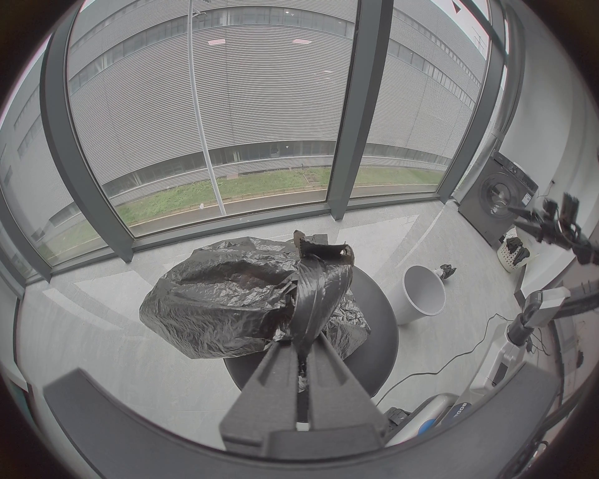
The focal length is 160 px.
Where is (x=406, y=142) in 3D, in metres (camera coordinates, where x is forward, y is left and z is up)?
(0.871, -0.718, 0.653)

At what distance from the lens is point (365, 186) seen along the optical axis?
108.8cm

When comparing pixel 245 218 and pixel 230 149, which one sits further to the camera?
pixel 245 218

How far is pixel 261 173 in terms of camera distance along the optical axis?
78.8 cm

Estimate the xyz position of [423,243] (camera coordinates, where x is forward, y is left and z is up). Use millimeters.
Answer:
(959, -856, -26)

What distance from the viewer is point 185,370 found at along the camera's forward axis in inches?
17.30

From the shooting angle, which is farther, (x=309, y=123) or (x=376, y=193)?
(x=376, y=193)

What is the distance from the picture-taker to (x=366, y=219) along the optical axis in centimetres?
108.3

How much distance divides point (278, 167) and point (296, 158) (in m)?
0.105

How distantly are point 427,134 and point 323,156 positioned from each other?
2.774 ft

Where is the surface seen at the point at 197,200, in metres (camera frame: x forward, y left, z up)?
(0.772, 0.553, 0.207)

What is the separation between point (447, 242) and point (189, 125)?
69.06 inches

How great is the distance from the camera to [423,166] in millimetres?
1085

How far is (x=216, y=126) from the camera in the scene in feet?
1.799

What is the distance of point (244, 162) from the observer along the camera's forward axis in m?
0.712

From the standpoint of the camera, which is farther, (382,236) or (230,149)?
(382,236)

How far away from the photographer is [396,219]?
1.107m

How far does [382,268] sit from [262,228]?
733 millimetres

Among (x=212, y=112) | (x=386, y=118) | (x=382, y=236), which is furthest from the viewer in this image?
(x=382, y=236)

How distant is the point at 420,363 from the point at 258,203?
1.188 meters

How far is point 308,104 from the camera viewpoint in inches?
23.29

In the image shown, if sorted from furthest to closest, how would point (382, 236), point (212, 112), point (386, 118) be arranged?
1. point (382, 236)
2. point (386, 118)
3. point (212, 112)

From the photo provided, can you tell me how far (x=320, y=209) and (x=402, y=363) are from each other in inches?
37.86
